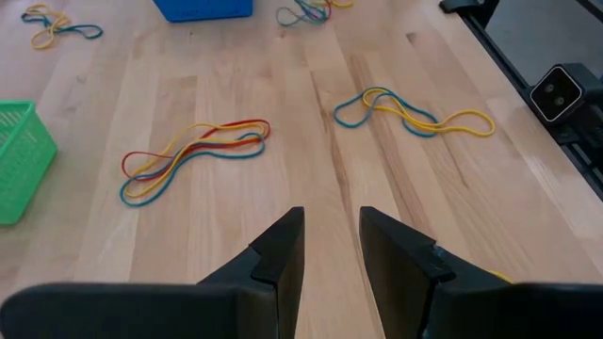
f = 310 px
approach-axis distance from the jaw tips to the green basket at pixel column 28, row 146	0.173 meters
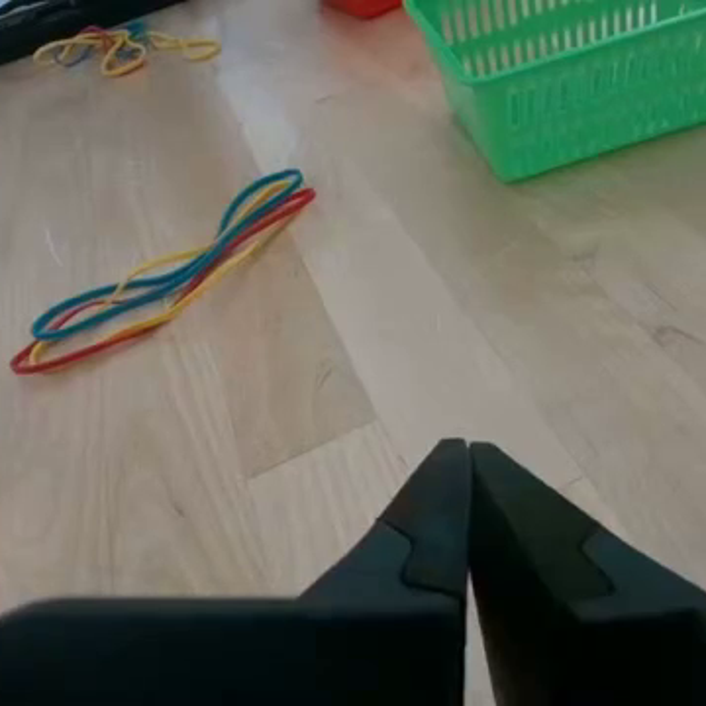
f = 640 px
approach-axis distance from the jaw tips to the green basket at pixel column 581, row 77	0.176 meters
